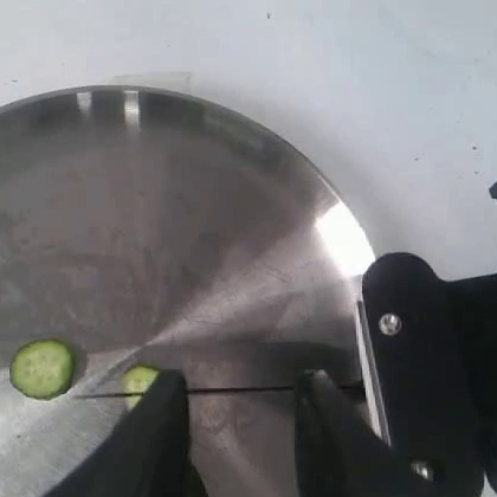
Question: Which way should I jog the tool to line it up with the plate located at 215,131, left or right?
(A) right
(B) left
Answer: (B) left

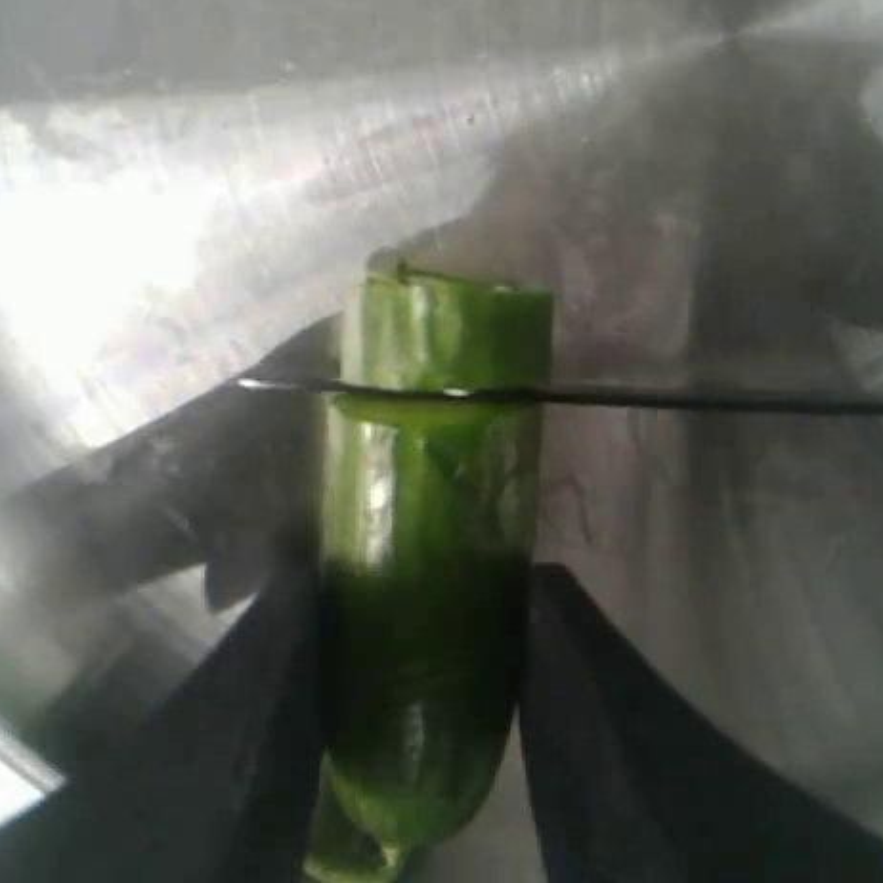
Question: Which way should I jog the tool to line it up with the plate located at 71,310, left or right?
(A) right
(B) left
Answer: (B) left

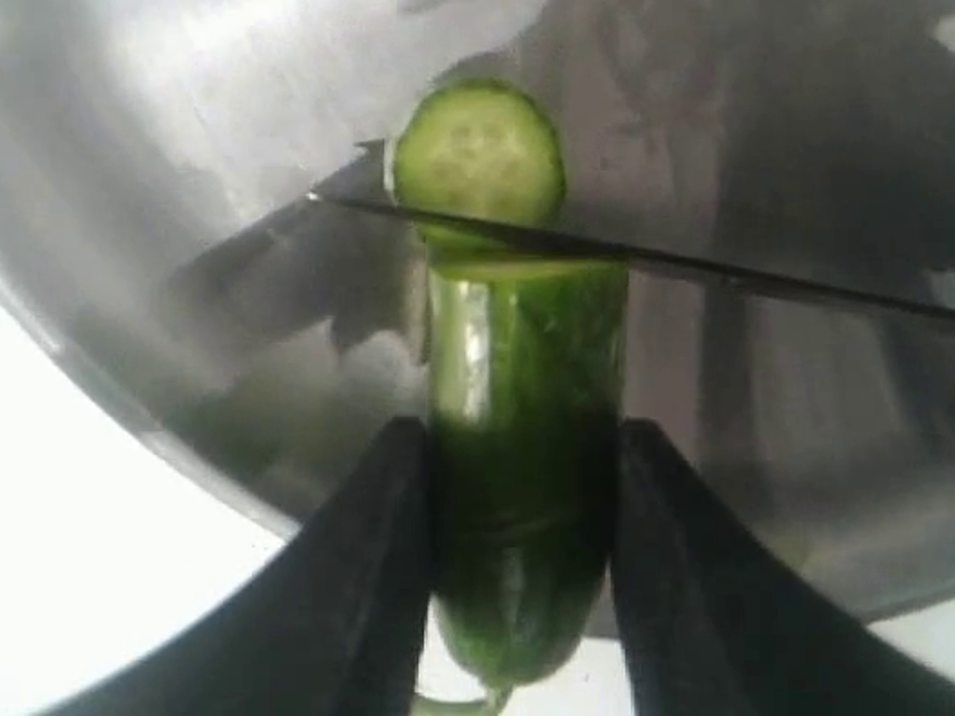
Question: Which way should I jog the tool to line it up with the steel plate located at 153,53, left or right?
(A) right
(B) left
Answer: (B) left

